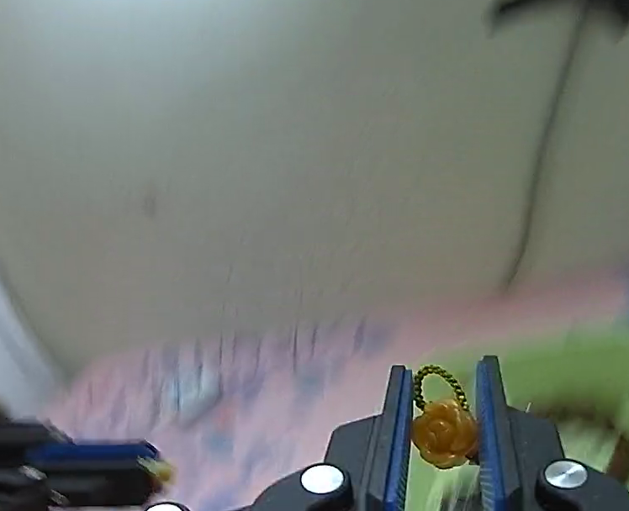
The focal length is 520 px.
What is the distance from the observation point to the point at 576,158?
1.155 feet

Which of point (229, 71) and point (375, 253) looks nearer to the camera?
point (229, 71)

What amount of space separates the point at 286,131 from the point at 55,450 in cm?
33.5

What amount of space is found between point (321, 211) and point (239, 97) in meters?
0.13

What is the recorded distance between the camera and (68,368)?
36.57 inches

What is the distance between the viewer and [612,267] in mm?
382

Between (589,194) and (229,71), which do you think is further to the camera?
(229,71)

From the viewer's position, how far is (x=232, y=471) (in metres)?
0.44

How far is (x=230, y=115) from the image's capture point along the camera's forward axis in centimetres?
46.8

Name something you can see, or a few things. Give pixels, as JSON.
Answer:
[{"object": "amber rose ring", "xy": [441, 433]}]

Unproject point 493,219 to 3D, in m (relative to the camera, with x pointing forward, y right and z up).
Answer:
(0.413, 0.148, 0.030)

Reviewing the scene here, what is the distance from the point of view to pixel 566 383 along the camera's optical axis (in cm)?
28.5

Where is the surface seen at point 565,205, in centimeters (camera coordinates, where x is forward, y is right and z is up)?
(37.7, 19.9, 4.1)

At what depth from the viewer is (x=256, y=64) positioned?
430mm

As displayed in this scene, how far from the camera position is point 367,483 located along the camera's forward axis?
3.27 inches

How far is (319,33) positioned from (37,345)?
87.0 centimetres

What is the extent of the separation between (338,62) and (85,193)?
0.40 metres

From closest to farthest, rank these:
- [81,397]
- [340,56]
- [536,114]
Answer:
[536,114]
[340,56]
[81,397]
